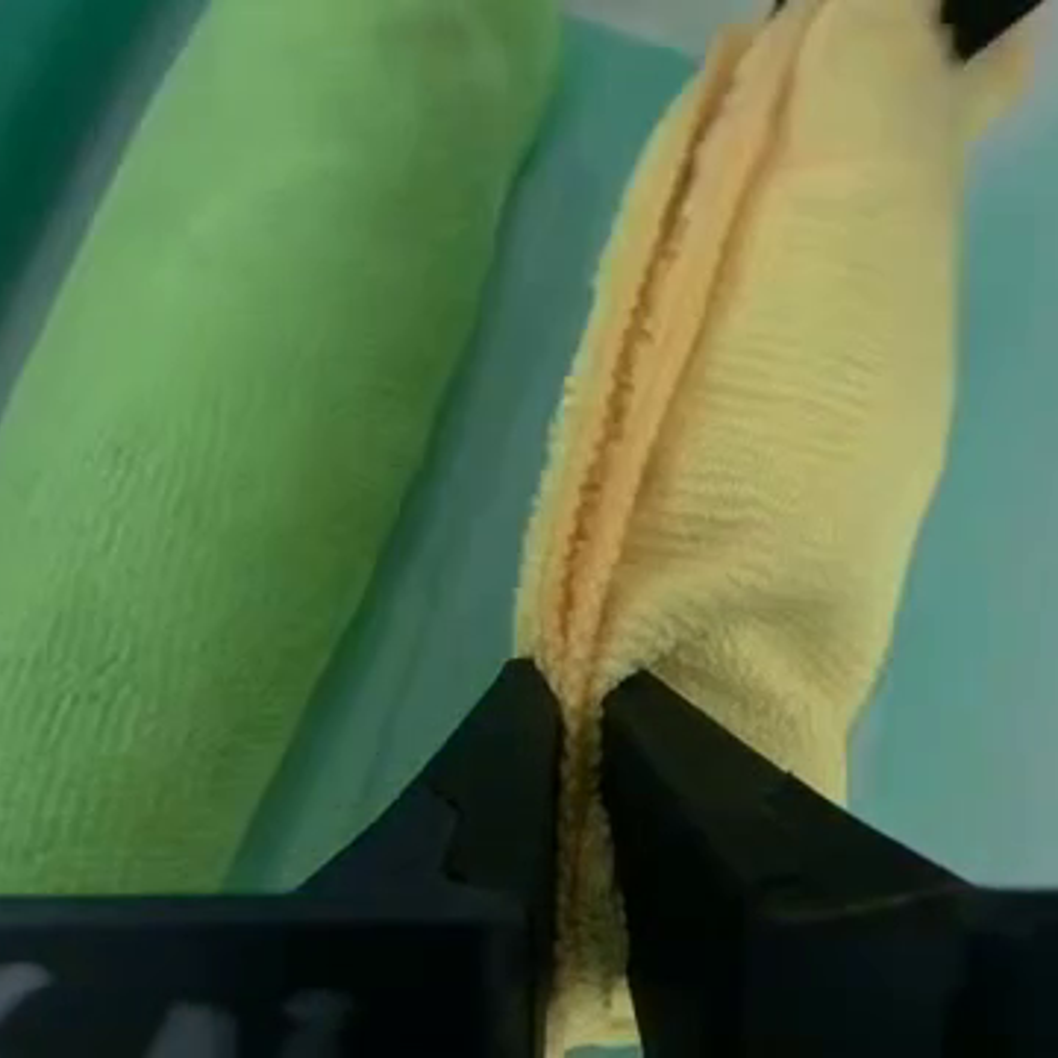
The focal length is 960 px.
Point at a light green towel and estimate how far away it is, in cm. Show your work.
Pixel: (160, 553)
Edges: (0, 429), (359, 597)
Span in pixels = √((359 − 0)² + (597 − 429)²) = 396 px
Real span ≈ 5.2 cm
Depth = focal length × real span ÷ span in pixels = 960 × 5.2 ÷ 396 = 12.6 cm
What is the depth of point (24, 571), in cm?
11.3
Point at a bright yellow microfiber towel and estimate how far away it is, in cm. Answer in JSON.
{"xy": [747, 445], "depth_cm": 11.0}
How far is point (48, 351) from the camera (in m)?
0.13
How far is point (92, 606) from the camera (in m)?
0.11
